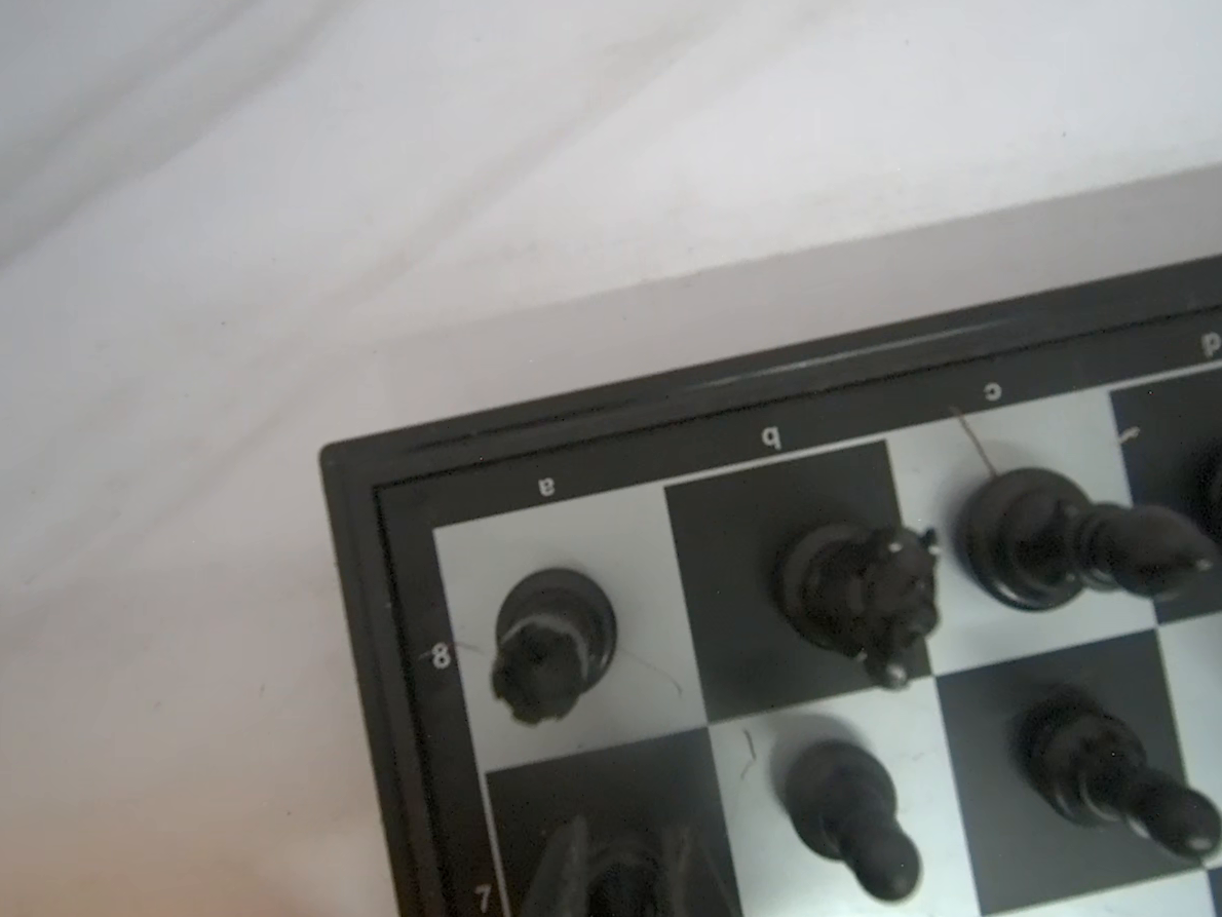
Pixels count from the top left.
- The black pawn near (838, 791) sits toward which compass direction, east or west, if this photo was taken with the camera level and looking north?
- East
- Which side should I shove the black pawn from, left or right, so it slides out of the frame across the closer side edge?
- Left
